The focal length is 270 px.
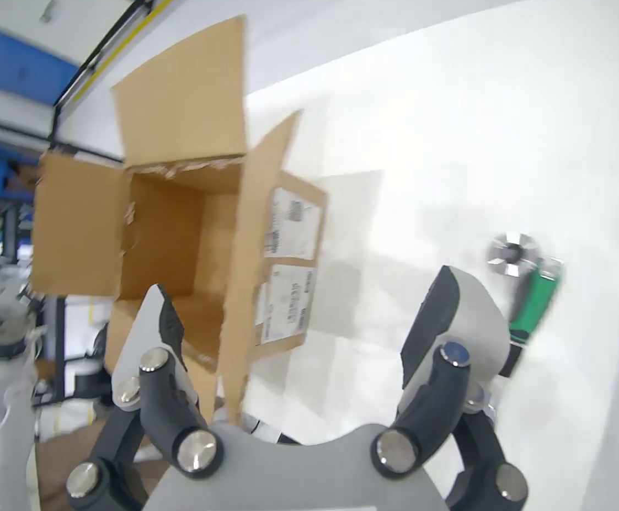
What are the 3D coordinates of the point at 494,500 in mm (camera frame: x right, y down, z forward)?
(45, 59, 59)

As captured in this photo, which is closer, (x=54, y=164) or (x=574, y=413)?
(x=574, y=413)

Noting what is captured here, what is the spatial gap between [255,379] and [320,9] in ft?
4.999

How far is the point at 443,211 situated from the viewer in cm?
30.9

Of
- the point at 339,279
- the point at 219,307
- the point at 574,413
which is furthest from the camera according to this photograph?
the point at 219,307

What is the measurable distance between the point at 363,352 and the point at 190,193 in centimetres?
43.8

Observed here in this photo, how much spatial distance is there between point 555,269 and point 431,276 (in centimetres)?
11.7

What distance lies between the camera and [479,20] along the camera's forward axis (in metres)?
0.287

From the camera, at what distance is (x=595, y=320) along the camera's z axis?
22.9 cm

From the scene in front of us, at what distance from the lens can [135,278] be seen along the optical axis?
0.481 m

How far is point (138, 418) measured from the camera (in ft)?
0.251

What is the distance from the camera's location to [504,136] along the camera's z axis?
0.274 m

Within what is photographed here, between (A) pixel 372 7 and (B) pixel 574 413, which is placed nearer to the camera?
(B) pixel 574 413

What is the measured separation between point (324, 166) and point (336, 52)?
39.68 inches

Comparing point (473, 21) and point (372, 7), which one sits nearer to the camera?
point (473, 21)

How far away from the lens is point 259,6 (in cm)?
138.8

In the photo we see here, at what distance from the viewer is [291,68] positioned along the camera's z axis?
123.5 centimetres

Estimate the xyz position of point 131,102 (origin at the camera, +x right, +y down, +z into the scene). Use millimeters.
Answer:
(-261, -220, 375)

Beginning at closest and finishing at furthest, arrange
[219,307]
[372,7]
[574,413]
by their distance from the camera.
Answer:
[574,413] < [219,307] < [372,7]

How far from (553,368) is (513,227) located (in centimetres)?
14.3

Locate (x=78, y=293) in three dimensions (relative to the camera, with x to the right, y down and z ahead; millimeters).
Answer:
(-397, 69, 440)

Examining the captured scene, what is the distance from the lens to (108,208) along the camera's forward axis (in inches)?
17.39

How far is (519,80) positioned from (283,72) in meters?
1.259
